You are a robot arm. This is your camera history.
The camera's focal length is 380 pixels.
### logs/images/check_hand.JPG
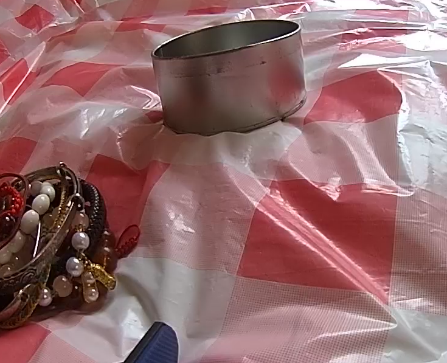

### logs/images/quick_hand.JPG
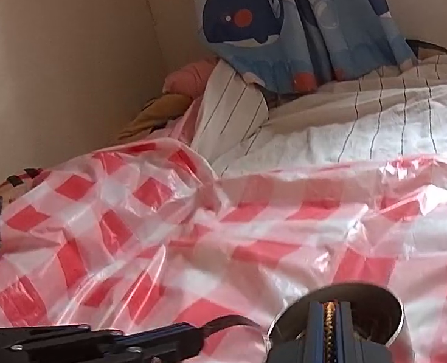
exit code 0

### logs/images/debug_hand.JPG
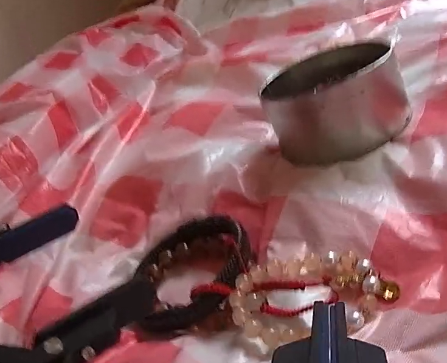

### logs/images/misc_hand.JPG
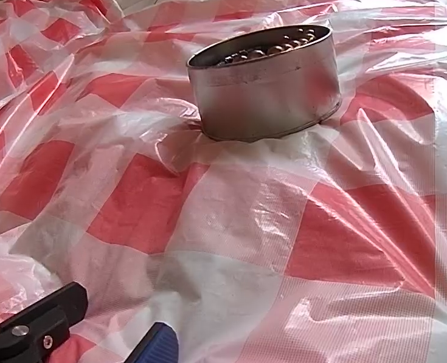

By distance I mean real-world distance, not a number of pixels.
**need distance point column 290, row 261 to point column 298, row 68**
~116 mm

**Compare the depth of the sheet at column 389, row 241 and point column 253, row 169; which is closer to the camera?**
the sheet at column 389, row 241

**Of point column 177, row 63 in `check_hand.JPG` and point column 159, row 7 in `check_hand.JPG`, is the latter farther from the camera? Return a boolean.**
true

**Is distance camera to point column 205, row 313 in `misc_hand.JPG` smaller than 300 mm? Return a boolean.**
true

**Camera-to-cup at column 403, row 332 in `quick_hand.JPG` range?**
~195 mm

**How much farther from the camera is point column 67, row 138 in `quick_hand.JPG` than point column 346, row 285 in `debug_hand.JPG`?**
875 mm

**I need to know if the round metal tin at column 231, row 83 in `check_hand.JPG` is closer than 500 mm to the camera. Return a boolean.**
true

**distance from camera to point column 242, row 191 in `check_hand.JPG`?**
~168 mm

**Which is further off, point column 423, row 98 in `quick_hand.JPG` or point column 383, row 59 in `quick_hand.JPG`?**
point column 383, row 59 in `quick_hand.JPG`

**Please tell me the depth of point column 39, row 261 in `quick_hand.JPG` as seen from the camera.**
~444 mm

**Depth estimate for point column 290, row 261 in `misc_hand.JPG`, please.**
~136 mm

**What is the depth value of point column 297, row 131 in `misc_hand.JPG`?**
~217 mm

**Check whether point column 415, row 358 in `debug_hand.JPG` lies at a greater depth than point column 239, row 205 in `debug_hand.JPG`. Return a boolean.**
false

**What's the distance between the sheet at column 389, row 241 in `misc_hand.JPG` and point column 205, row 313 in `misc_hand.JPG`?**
~74 mm

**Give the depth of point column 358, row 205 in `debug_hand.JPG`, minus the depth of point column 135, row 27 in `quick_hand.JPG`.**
-1060 mm

